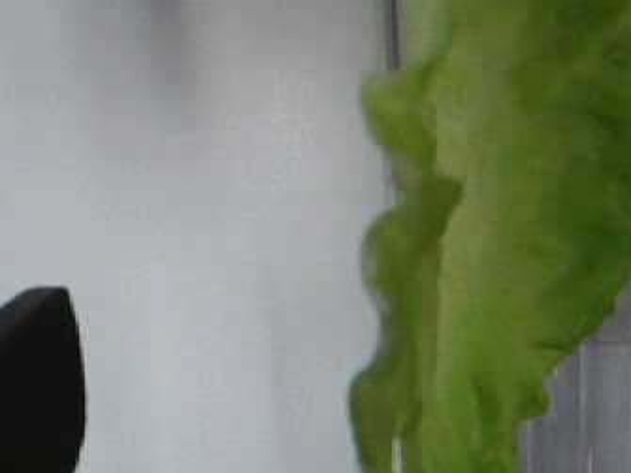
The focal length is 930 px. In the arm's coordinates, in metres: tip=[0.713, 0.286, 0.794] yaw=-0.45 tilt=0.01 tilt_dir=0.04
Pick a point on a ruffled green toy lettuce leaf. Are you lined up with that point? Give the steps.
Ruffled green toy lettuce leaf: pixel (515, 240)
Spot straight below the gripper: (381, 154)
Gap right in the picture ≈ 0.023 m
Gap up in the picture ≈ -0.009 m
Picture right, in the arm's axes = (cos(yaw), sin(yaw)) = (cos(-0.45), sin(-0.45)) = (0.900, -0.435)
Picture up, in the arm's axes = (-sin(yaw), cos(yaw)) = (0.435, 0.900)
Move = gap right × picture right + gap up × picture up = 0.023 × (0.900, -0.435) + (-0.009) × (0.435, 0.900) = (0.017, -0.018) m
Target = tip + move = (0.713, 0.286) + (0.017, -0.018) = (0.730, 0.268) m
Distance to move = √(0.017² + (-0.018)²) = 0.025 m
Lined up (within 0.02 m)? 0.025 ≥ 0.02, so no
